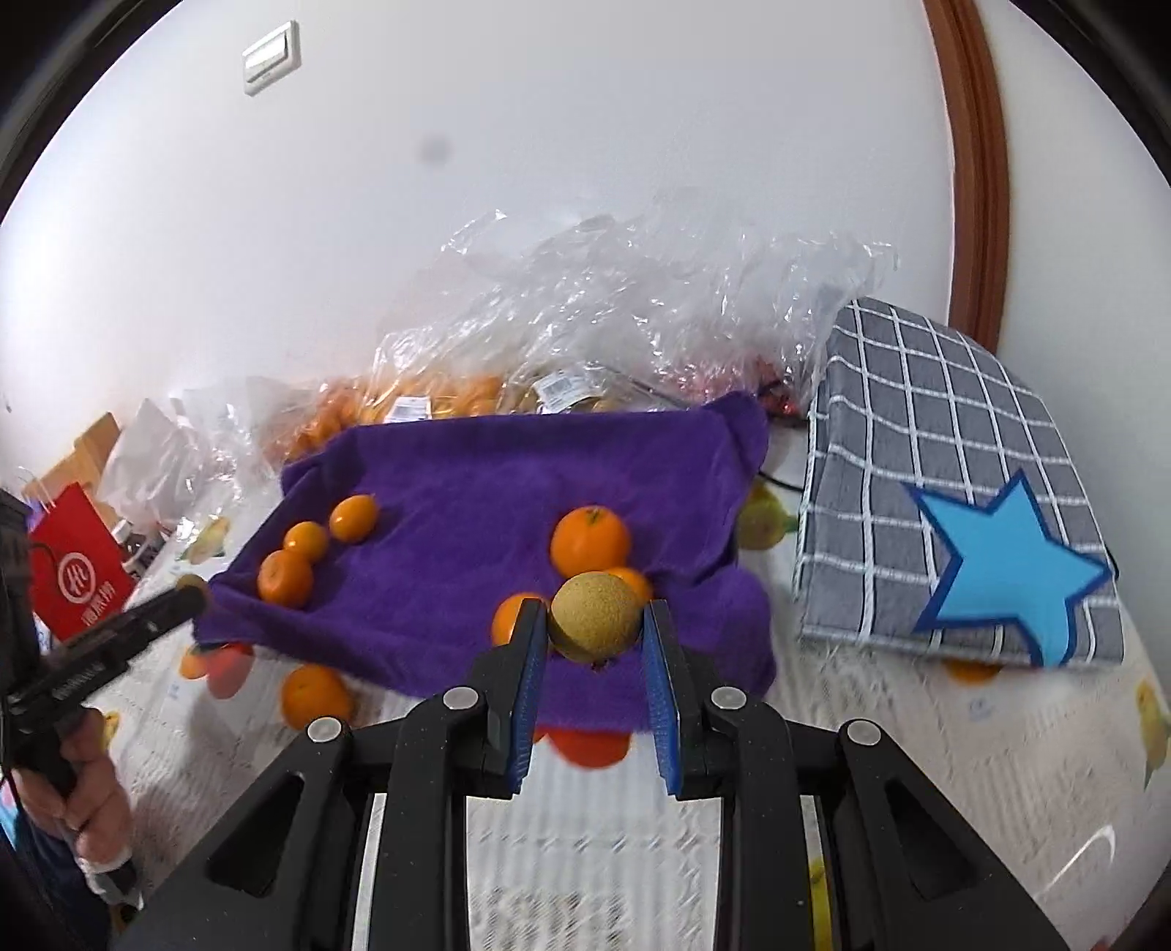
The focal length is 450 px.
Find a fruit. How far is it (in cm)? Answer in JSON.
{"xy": [286, 576], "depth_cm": 23.6}
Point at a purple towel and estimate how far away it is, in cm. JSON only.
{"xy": [473, 497], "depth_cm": 32.2}
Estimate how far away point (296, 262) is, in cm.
41.4
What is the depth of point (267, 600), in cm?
22.9
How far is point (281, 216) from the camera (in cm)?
37.5
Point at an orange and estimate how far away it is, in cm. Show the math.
Position in the image: (591, 540)
Edges: (549, 547), (628, 532)
Size in pixels = sqrt((628 - 549)^2 + (547 - 532)^2) = 80 px
Physical size ≈ 4.2 cm
Depth = focal length * physical size / size in pixels = 450 * 4.2 / 80 = 23.6 cm
